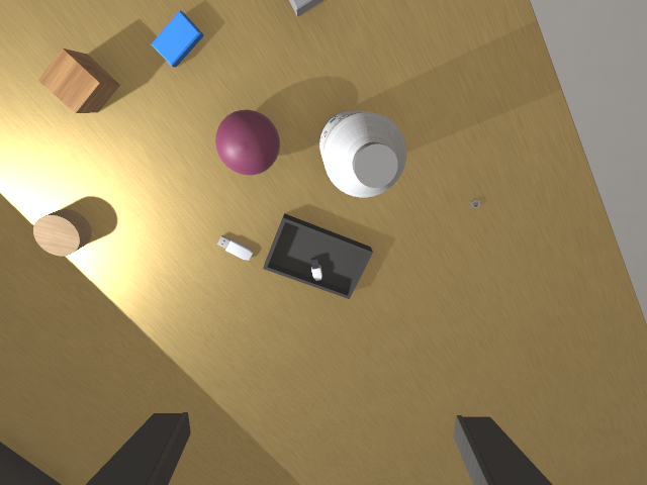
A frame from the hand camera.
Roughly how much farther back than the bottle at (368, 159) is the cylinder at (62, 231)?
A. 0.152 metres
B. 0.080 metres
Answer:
A. 0.152 metres
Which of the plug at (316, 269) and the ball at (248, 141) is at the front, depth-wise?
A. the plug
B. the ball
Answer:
B. the ball
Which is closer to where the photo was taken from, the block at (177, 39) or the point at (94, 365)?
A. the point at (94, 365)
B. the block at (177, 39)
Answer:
B. the block at (177, 39)
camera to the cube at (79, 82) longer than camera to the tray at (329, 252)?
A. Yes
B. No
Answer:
B. No
